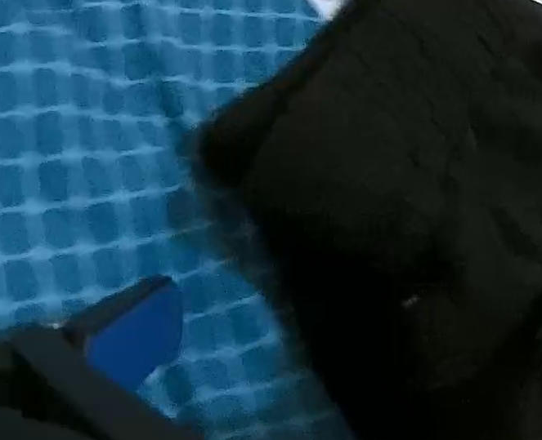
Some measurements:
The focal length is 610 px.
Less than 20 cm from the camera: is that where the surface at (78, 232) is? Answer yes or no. yes
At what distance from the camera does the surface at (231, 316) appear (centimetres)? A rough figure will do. 16 cm
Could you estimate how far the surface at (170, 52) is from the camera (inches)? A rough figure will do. 7 in
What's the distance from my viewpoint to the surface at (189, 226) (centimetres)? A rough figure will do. 16 cm
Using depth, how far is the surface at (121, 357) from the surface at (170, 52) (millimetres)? 92 mm
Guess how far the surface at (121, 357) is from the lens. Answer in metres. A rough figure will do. 0.11 m
